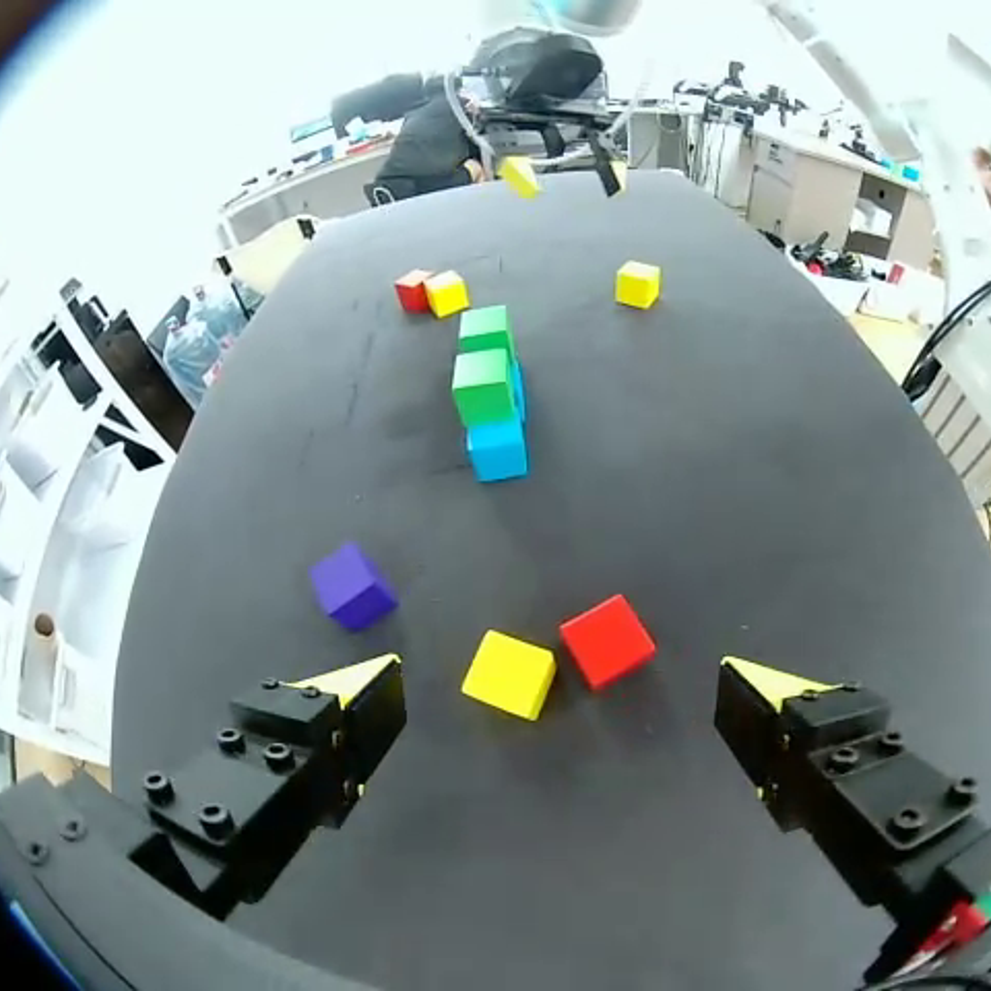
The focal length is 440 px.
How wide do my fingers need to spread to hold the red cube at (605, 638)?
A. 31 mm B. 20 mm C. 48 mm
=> A.
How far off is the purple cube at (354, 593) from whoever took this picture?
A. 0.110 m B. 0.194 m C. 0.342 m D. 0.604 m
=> B.
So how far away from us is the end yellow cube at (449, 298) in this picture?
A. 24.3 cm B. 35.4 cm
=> B.
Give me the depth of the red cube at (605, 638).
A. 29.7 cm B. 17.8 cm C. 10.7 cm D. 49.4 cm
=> B.
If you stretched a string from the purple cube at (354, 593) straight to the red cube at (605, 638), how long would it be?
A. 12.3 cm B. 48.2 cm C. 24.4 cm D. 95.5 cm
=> A.
